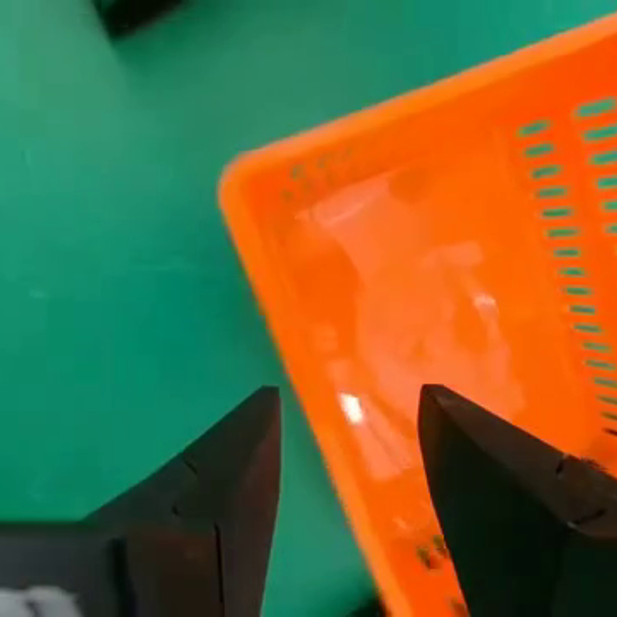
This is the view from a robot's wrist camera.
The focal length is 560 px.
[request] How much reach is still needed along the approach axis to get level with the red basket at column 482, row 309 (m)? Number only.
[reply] 0.085
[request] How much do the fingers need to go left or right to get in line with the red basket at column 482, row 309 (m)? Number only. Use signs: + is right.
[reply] 0.054
